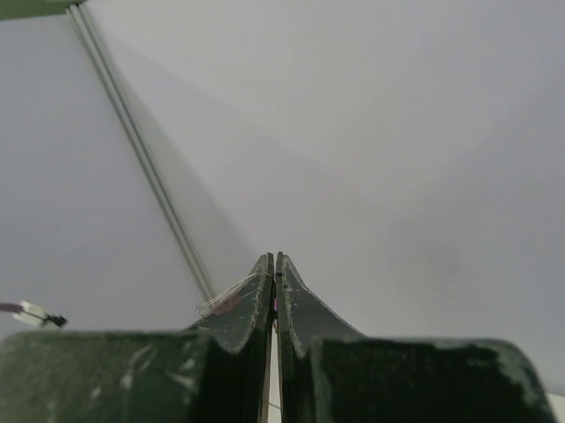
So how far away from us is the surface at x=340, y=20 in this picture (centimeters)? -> Around 57.3 centimeters.
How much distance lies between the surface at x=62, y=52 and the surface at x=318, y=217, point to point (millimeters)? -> Around 682 millimeters.
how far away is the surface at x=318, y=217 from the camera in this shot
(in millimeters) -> Around 791 millimeters.
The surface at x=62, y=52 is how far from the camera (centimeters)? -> Around 80.7 centimeters.
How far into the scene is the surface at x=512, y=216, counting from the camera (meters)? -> Around 0.580 meters.
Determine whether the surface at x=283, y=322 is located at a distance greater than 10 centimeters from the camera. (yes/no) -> No.
